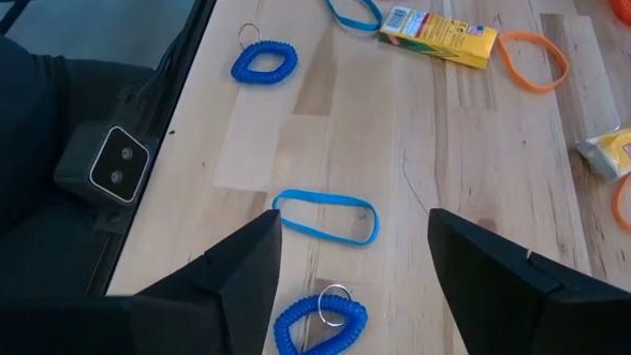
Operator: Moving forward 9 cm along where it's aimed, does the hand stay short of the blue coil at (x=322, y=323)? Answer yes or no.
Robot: No.
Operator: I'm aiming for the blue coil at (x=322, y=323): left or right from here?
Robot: Going by the photo, left.
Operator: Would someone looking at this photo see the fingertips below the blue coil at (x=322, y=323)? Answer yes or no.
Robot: No.
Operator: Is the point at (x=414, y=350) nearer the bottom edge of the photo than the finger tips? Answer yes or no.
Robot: Yes.
